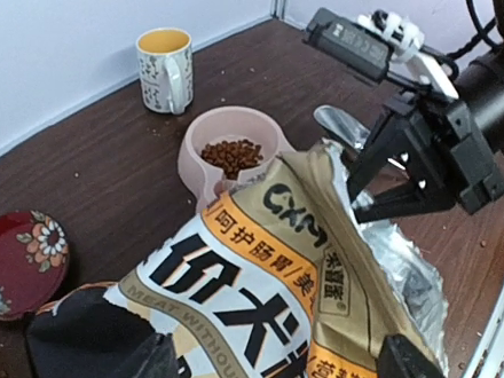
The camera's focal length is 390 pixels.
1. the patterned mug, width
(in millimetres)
86
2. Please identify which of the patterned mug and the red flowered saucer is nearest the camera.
red flowered saucer
